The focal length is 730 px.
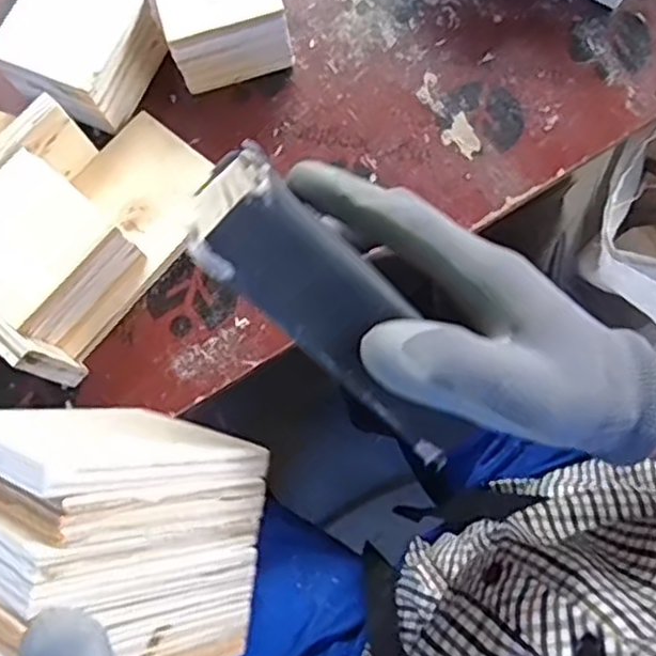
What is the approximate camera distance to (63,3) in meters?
0.519

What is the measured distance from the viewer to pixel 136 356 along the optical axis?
547 mm

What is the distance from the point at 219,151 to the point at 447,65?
20.0 cm

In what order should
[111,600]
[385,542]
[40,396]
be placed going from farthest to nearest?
1. [385,542]
2. [40,396]
3. [111,600]

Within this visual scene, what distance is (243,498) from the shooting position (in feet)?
0.938

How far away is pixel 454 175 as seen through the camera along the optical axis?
0.565 metres

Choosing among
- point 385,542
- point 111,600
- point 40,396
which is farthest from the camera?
point 385,542

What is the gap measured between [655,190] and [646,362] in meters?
0.541

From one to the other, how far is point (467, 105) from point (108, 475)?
1.456ft

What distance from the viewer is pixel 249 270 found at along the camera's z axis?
0.255m

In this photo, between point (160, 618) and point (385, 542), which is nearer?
point (160, 618)

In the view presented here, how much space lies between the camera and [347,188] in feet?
0.914

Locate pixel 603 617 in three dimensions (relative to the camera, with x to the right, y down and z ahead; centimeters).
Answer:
(11.1, 11.4, 30.9)

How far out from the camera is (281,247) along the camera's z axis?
253 mm

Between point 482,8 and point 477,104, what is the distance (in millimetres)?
92

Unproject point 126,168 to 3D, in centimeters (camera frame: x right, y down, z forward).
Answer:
(-15.5, -12.6, 55.7)

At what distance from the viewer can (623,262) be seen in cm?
54.9

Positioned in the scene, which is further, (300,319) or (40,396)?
(40,396)

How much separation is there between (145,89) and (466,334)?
1.354 feet

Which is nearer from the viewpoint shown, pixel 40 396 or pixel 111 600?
pixel 111 600

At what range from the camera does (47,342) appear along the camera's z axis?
512 millimetres

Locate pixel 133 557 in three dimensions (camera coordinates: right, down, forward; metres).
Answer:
(-0.064, 0.073, 0.253)

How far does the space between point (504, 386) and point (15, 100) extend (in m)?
0.508
